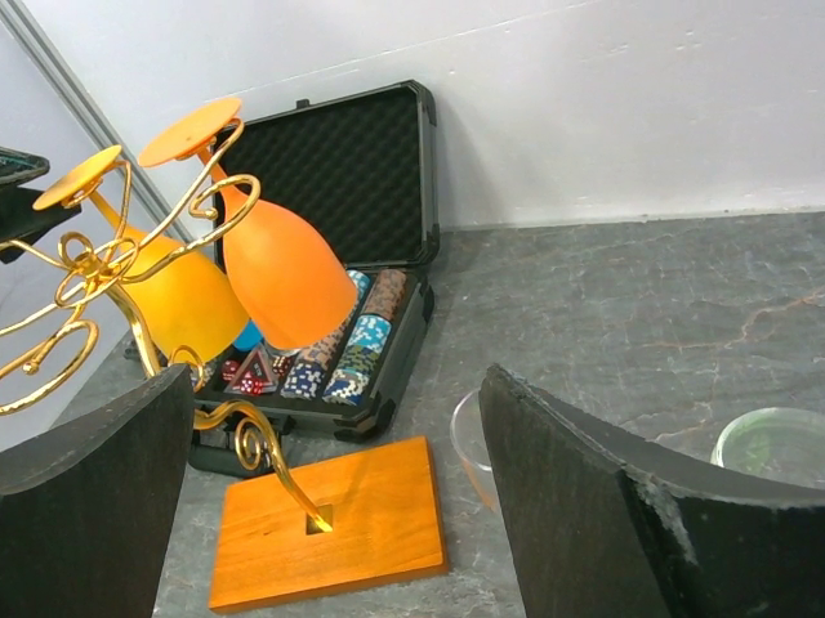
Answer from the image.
### Compute the lateral displacement of the bowl at (x=788, y=444) from the center of the fingertips. (in m) Format: JSON Count left as positive.
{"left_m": -0.206}

### Looking down the gripper's axis, how far ahead of the tips is the bowl at (x=788, y=444), in m? Format: JSON
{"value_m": 0.031}

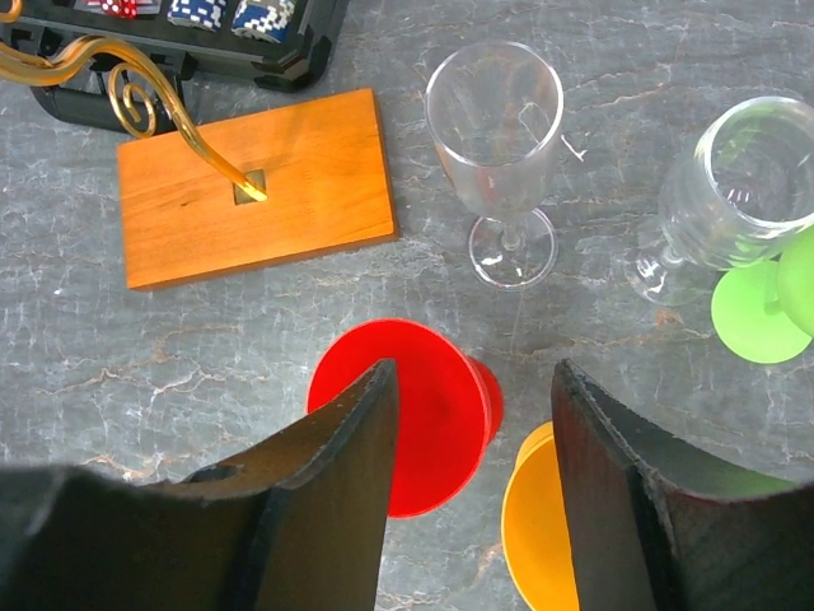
### Compute the lateral displacement of the golden rack curl at (x=32, y=70) from the center of the fingertips. (in m) Format: JSON Use signs: + is left.
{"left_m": 0.189}

### Looking down the gripper's axis, how far ahead of the tips is the golden rack curl at (x=32, y=70), in m? Format: JSON
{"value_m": 0.142}

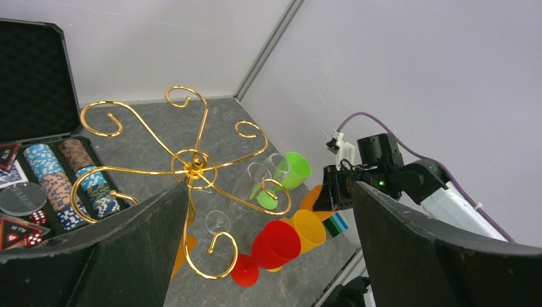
### Compute the lateral displacement of the golden rack curl at (x=194, y=167) from the center of the fingertips. (in m) Format: JSON Positive means left.
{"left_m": 0.092}

### Looking down the gripper's axis, how far ahead of the tips is the golden rack curl at (x=194, y=167), in m? Format: JSON
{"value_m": 0.113}

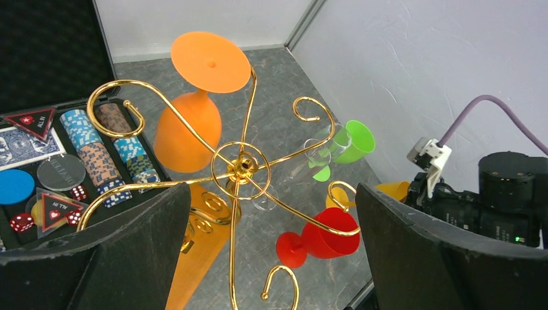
### Compute the lateral displacement of the golden rack curl at (x=240, y=172) from the center of the fingertips. (in m) Format: JSON Count left as positive.
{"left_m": 0.031}

### Looking down the gripper's axis, how far ahead of the tips is the golden rack curl at (x=240, y=172), in m? Format: JSON
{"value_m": 0.064}

